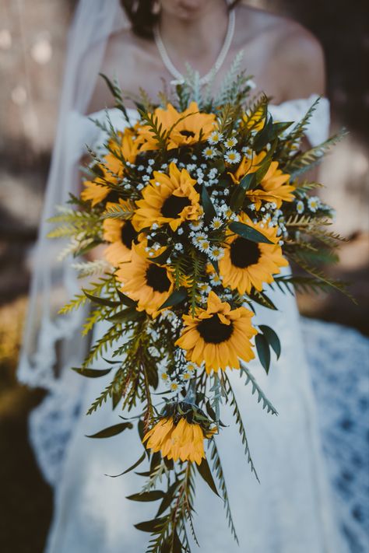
Operator: Tell me how far it is between the dark sunflower center @ (214, 330) and the green fern frond @ (222, 486). [centimeters] Leave out the unit.
Robot: 23.0
Operator: How long does the green leaf @ (112, 430) measure from end to end, in centimeters? Leave out the unit.
Robot: 7.4
Operator: Quick check: width of the dark sunflower center @ (214, 330), in centimeters? Leave out the unit.
Robot: 5.0
Operator: Ignore everything else; how wide is the sunflower @ (218, 335), in centimeters? Leave out the unit.
Robot: 11.4
